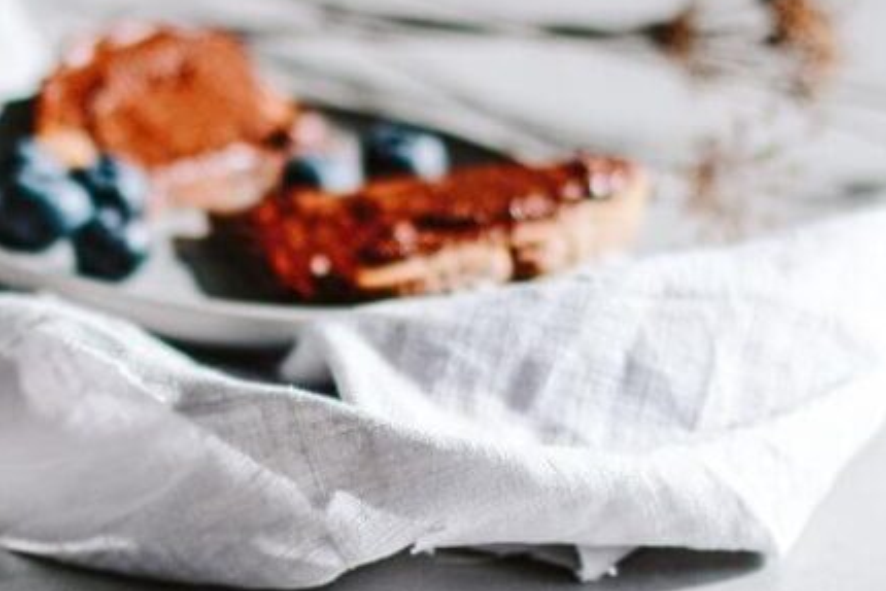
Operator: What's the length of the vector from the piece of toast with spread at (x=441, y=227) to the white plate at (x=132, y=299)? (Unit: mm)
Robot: 82mm
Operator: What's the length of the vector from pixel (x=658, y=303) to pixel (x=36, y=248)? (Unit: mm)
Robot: 159mm
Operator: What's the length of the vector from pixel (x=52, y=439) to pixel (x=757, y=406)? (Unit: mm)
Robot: 156mm
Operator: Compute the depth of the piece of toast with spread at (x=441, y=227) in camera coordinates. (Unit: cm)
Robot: 87.6cm
